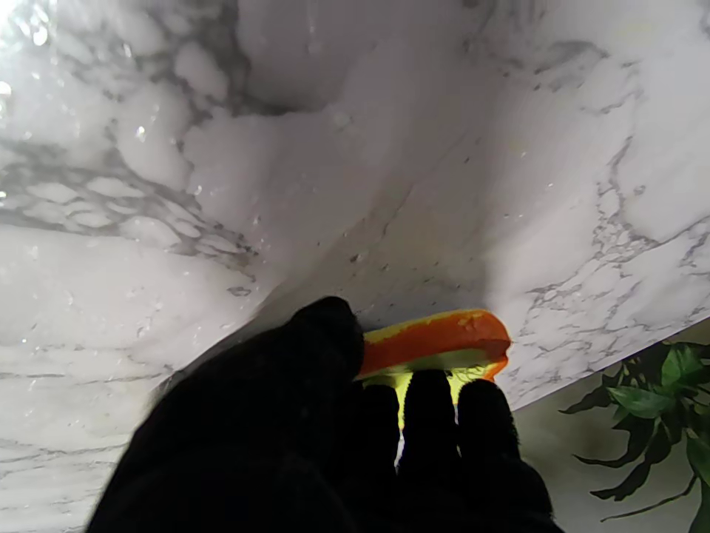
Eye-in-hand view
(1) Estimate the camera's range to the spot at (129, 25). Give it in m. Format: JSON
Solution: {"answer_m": 0.067}
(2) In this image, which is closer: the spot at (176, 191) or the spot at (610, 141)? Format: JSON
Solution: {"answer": "spot at (176, 191)"}
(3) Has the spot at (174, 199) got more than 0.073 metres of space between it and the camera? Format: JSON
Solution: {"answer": true}
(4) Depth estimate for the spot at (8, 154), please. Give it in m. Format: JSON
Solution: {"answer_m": 0.074}
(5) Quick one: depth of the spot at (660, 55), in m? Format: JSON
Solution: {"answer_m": 0.115}
